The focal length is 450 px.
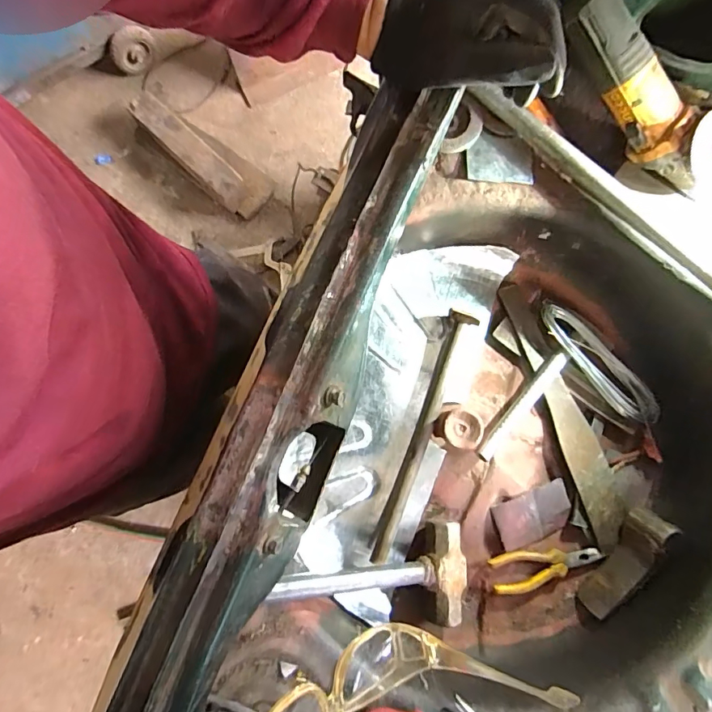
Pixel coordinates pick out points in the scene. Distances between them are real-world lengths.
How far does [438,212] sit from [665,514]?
0.515m

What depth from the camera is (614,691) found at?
0.514 m

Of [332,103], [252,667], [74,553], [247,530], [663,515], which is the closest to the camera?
[247,530]

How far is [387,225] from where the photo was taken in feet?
1.060

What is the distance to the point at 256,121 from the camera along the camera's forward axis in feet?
5.190

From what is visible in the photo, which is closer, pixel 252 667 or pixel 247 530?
pixel 247 530

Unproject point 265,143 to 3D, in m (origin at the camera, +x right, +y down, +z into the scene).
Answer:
(-0.307, -0.723, 1.550)

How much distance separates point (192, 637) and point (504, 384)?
1.784 ft

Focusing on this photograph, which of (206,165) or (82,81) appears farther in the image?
(82,81)

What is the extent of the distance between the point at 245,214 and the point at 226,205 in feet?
0.229

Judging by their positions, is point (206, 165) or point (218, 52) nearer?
point (206, 165)

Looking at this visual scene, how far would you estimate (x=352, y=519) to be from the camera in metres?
0.646

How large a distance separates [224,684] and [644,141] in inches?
31.19

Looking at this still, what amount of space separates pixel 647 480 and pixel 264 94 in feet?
5.257

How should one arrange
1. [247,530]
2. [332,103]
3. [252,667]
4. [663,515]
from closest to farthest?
[247,530] < [252,667] < [663,515] < [332,103]

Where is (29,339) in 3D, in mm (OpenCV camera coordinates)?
(-174, -9, 243)

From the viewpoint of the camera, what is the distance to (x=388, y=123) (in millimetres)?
359

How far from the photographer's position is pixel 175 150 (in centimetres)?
139.7

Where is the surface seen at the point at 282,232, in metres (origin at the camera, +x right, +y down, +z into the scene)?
(-0.233, -0.393, 1.451)

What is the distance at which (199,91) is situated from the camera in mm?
1640

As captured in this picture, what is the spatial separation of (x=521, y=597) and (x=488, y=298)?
44.1 centimetres

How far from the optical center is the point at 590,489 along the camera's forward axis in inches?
26.04

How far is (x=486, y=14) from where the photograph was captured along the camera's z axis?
0.297 metres
